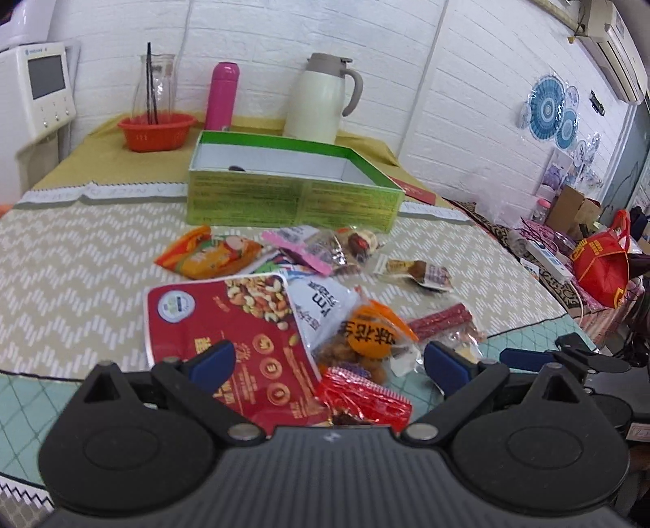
The direct distance between the crinkled red foil packet at (365, 399) and the red plastic basket at (156, 130) works out to 58 cm.
The estimated depth of the orange flat packet at (207, 254) from the camera is 26 cm.
Seen from the camera, the red plastic basket at (156, 130) lies at a depth of 47 cm.
From the lens, the point at (258, 139) is about 48 cm away.
Along the camera's viewing axis, the crinkled red foil packet at (365, 399) is 19 cm out.
The point at (295, 168) has a depth from the camera of 54 cm.
From the camera's viewpoint, the closer of the point at (241, 48) and the point at (308, 302) is the point at (308, 302).
The vector from the orange flat packet at (207, 254) to the point at (295, 168) has a length of 33 cm.
